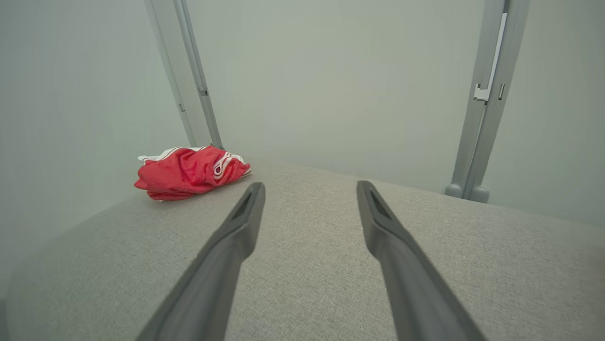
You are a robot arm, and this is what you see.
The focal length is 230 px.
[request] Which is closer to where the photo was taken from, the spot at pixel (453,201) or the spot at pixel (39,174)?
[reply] spot at pixel (453,201)
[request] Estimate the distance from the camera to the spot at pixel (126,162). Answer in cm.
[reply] 69.9
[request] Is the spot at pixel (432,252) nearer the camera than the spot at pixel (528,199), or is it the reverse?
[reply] spot at pixel (432,252)
